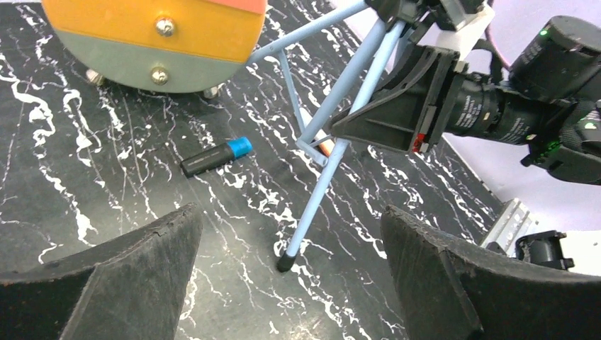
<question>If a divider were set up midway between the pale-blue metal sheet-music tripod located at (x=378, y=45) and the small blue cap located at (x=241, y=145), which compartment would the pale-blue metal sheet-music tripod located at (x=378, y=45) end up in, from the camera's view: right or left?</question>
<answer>right</answer>
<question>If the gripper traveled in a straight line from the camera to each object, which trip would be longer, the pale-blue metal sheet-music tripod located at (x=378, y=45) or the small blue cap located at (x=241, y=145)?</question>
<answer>the small blue cap</answer>
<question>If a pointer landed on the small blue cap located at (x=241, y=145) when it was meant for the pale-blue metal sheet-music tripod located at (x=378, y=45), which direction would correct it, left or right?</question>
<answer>right</answer>
